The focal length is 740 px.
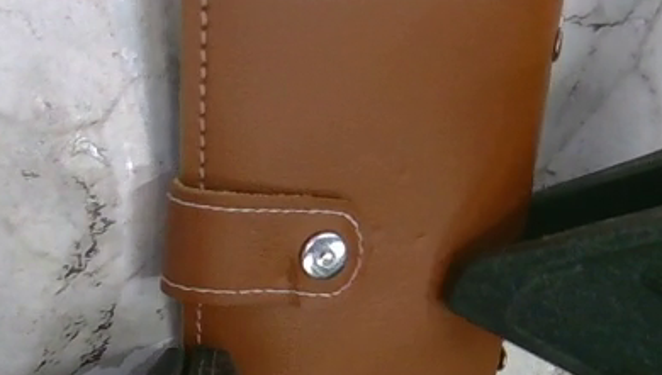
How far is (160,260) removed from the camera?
0.140 metres

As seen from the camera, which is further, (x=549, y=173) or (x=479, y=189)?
(x=549, y=173)

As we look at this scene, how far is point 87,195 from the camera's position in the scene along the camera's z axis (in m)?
0.127

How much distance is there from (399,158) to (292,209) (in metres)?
0.024

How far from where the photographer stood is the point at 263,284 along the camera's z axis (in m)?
0.137

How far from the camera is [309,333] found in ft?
0.482

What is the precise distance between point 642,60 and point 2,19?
0.176 meters

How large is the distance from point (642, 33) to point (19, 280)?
0.583 ft

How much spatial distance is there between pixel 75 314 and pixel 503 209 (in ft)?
0.296

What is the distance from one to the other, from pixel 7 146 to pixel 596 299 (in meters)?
0.111

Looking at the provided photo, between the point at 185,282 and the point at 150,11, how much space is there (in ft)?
0.159

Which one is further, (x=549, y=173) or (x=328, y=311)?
(x=549, y=173)

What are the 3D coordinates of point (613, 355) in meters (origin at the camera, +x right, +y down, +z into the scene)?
(0.054, 0.033, 0.147)

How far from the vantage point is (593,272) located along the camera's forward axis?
144mm

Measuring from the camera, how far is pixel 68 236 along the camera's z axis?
0.416 feet

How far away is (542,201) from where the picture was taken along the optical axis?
0.583 ft

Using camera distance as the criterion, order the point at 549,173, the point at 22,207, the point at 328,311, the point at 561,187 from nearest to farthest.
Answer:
the point at 22,207, the point at 328,311, the point at 561,187, the point at 549,173

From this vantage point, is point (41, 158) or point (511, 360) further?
point (511, 360)

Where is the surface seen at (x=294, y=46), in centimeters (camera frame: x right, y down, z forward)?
(-0.7, -2.4, 13.0)

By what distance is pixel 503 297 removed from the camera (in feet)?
0.493

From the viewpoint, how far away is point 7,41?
0.373 ft

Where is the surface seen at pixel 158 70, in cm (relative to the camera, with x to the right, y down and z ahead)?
(-3.1, -2.1, 13.1)

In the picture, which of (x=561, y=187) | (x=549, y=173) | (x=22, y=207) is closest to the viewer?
(x=22, y=207)
